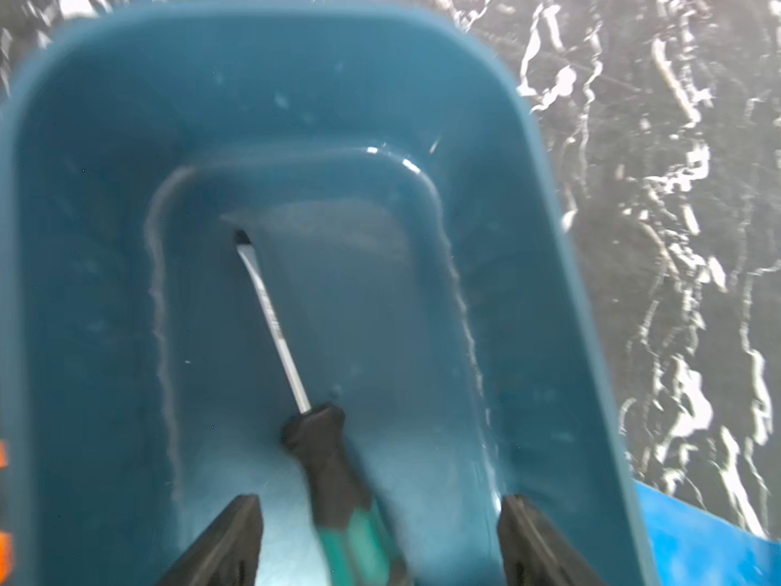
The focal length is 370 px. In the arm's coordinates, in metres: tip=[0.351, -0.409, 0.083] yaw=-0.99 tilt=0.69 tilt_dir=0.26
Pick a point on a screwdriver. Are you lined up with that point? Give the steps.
Screwdriver: at (330, 459)
Where the gripper would land if lowered vertically: (349, 468)
Offset right in the picture: about -0.008 m
Offset up in the picture: about 0.003 m
Picture right, in the arm's axes = (cos(yaw), sin(yaw)) = (cos(-0.99), sin(-0.99)) = (0.549, -0.836)
Picture up, in the arm's axes = (-sin(yaw), cos(yaw)) = (0.836, 0.549)
Move = offset right * picture right + offset up * picture up = -0.008 * (0.549, -0.836) + 0.003 * (0.836, 0.549) = (-0.002, 0.008) m
New position = tip + move = (0.351, -0.409) + (-0.002, 0.008) = (0.349, -0.401) m
Distance to move = sqrt((-0.002)^2 + 0.008^2) = 0.008 m
Lined up (within 0.02 m)? 0.008 < 0.02, so yes
